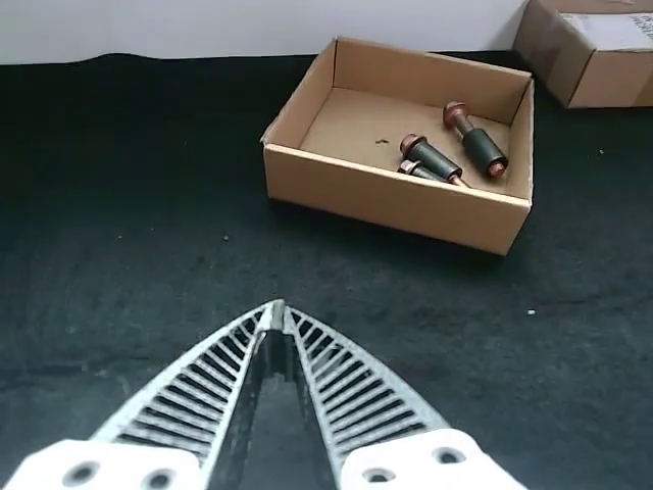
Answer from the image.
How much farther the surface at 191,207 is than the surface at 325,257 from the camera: 0.051 meters.
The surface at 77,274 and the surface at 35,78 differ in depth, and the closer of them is the surface at 77,274.
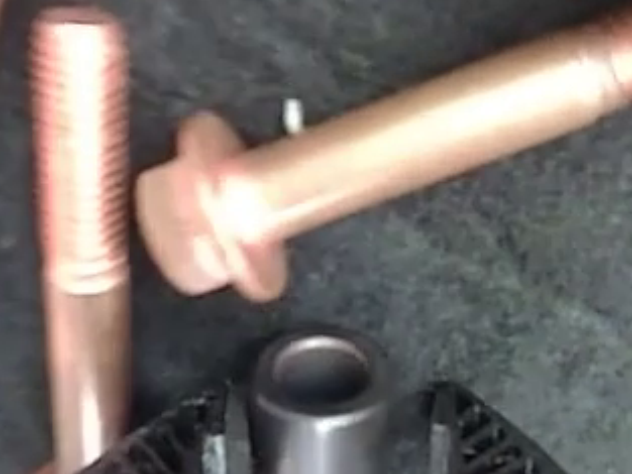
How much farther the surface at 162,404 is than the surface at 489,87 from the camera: 0.037 meters.
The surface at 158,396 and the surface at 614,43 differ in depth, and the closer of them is the surface at 614,43.
